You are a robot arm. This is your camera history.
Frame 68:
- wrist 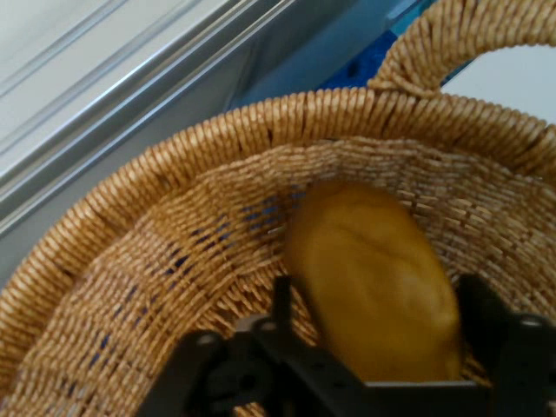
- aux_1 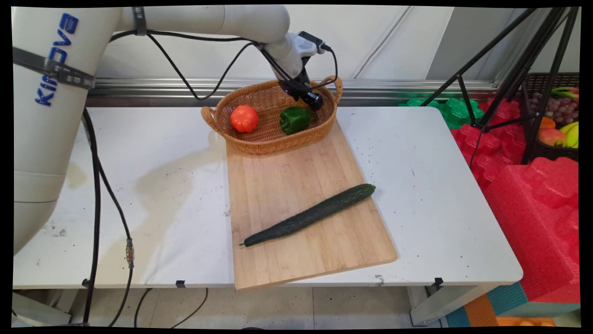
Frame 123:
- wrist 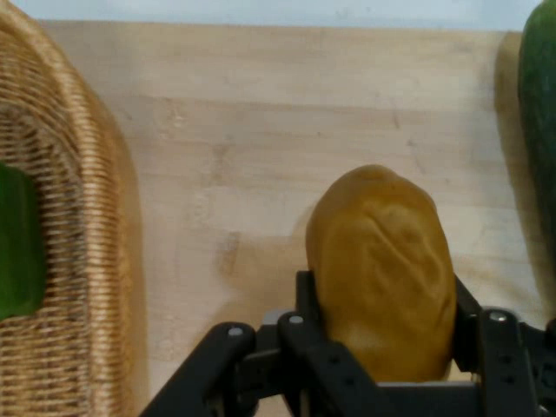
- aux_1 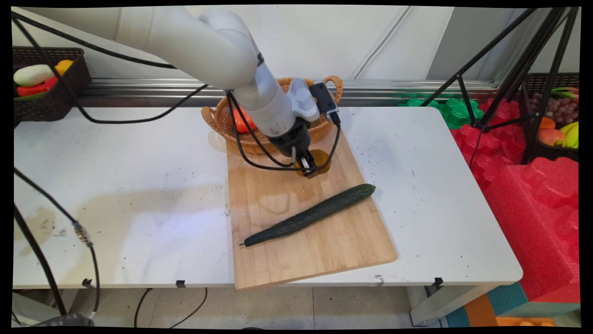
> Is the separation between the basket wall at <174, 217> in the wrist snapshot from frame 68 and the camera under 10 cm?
No
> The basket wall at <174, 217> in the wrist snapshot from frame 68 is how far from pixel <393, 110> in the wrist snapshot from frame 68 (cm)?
9.0 cm
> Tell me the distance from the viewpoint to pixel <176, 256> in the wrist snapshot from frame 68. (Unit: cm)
21.5 cm
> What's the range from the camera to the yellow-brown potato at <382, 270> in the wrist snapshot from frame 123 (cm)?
15.0 cm
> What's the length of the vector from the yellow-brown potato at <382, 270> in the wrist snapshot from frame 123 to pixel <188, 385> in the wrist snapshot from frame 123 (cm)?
6.4 cm
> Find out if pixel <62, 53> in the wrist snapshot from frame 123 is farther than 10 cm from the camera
Yes
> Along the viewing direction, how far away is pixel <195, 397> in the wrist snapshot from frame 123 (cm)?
10.8 cm
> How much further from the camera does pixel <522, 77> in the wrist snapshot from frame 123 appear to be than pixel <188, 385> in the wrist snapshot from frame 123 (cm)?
13.3 cm
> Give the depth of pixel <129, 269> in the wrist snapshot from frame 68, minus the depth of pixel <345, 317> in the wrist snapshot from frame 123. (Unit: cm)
5.5 cm
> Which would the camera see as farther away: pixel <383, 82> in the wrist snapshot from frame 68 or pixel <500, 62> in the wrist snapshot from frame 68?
Pixel <500, 62> in the wrist snapshot from frame 68
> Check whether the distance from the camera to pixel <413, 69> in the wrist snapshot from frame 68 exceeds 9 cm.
Yes
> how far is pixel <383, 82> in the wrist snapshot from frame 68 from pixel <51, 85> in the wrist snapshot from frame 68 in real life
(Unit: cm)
21.9 cm
